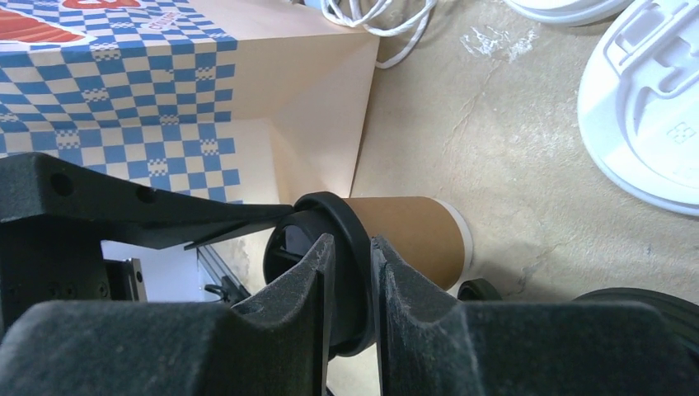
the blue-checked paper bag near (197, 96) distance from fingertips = 15.5 centimeters
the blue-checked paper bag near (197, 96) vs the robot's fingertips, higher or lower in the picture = higher
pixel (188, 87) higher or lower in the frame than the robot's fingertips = higher
